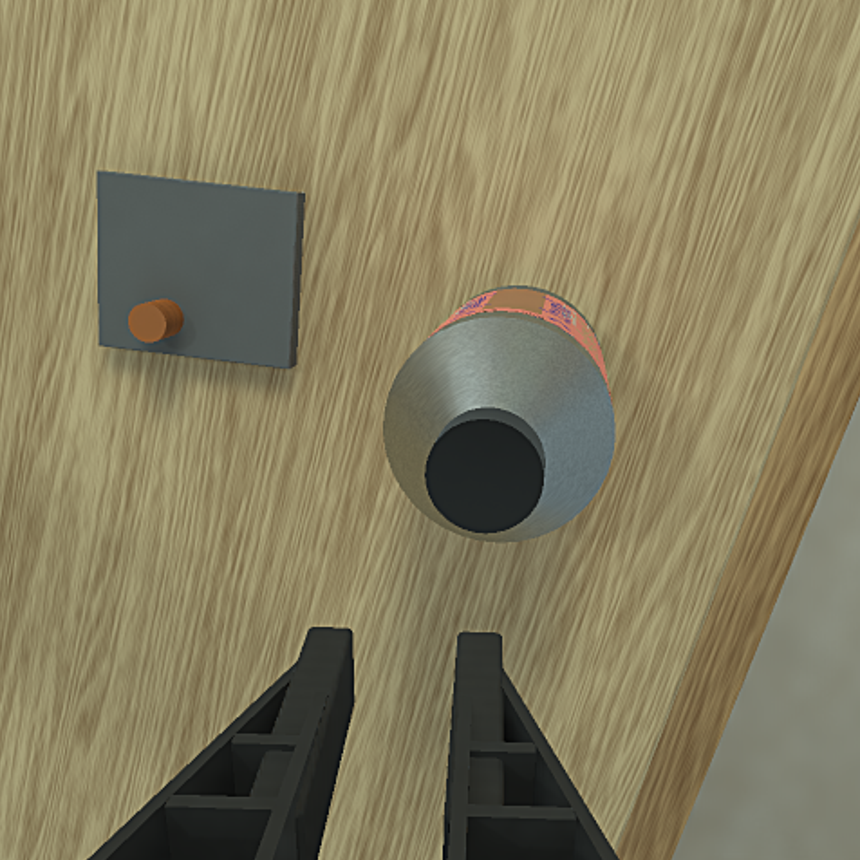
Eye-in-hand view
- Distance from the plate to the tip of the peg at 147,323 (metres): 0.016
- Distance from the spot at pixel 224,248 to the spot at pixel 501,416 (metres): 0.177
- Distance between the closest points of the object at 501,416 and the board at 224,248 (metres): 0.056
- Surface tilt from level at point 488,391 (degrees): 53
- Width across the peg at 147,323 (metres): 0.015
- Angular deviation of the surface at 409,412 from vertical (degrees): 37
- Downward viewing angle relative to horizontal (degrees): 73
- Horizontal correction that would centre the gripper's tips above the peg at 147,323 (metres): 0.141
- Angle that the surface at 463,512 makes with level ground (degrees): 0
